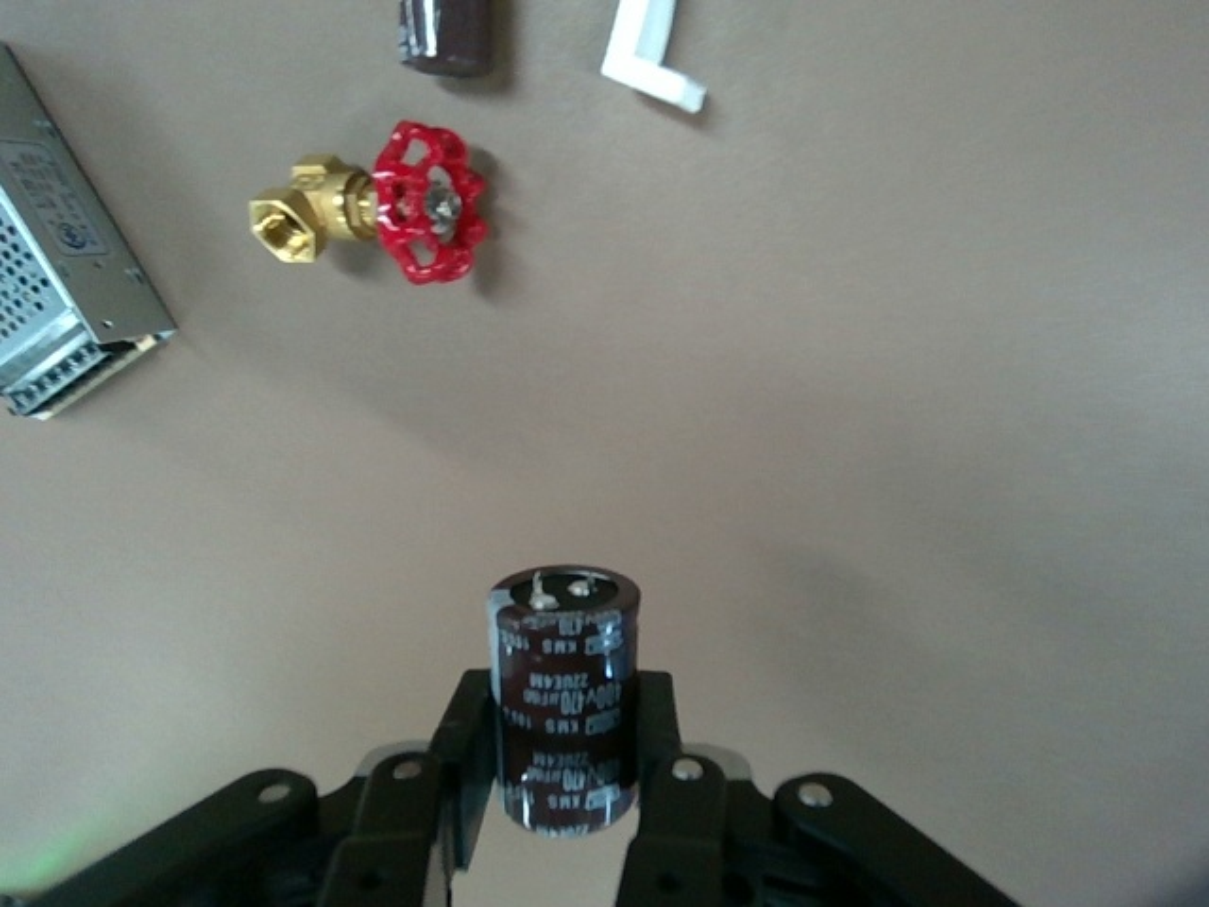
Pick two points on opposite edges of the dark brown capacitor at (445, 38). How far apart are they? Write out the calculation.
Real size ≈ 2.9 cm
Endpoints: (399, 38), (492, 38)
Apparent size = 492 - 399 = 93 px
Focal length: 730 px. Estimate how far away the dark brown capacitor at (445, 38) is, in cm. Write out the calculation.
Depth = focal length * real size / apparent size = 730 * 2.9 / 93 = 22.8 cm
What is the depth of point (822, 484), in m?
0.264
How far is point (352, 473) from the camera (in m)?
0.314
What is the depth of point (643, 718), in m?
0.139
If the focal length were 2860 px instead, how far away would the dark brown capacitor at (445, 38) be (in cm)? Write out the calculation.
Depth = focal length * real size / apparent size = 2860 * 2.9 / 93 = 89.2 cm
